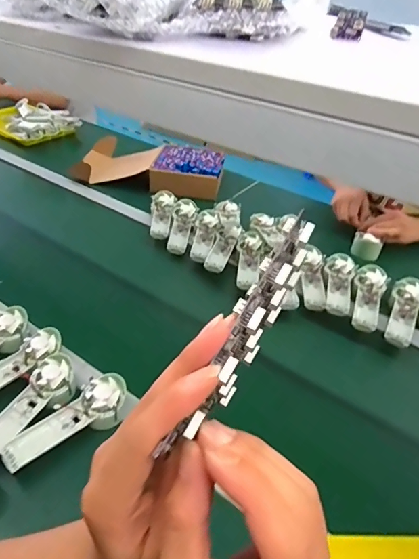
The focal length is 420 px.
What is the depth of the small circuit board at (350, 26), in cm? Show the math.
Opposite edges: (331, 28), (364, 28)
True size ~ 3.3 cm
Apparent size = 364 - 331 = 33 px
Depth = focal length * true size / apparent size = 420 * 3.3 / 33 = 42.0 cm
